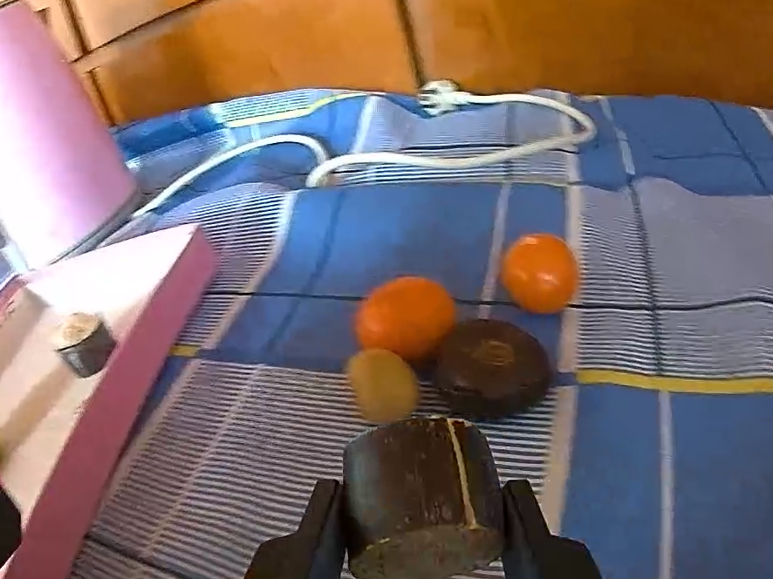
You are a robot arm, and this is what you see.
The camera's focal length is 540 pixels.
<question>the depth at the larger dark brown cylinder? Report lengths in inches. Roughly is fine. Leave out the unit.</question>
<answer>4</answer>
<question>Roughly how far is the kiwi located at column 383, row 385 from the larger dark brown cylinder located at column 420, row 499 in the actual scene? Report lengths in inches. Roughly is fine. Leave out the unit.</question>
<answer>4</answer>
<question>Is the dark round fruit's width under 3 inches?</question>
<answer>yes</answer>
